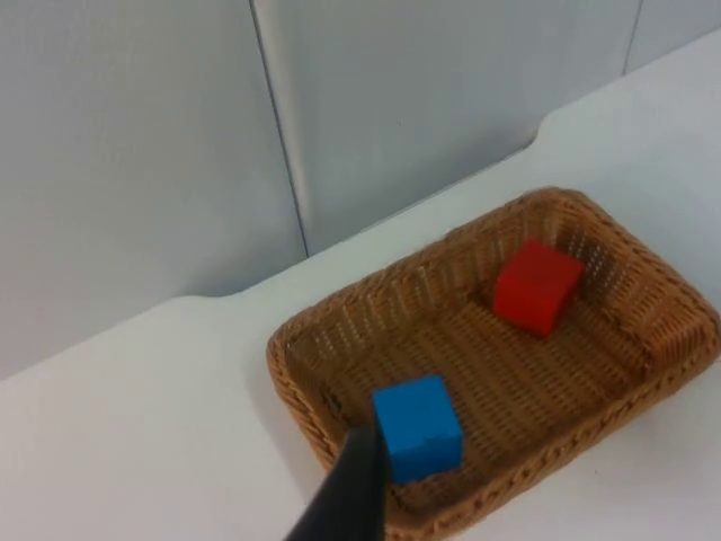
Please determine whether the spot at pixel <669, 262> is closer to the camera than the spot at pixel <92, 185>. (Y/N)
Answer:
N.
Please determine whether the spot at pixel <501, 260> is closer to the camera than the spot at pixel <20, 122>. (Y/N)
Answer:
N.
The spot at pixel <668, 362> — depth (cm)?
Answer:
The camera is 50.5 centimeters from the spot at pixel <668, 362>.
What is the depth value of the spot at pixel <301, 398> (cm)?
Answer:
47.6 centimeters, roughly.
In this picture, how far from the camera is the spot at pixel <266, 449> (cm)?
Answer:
I'd say 52.6 centimeters.
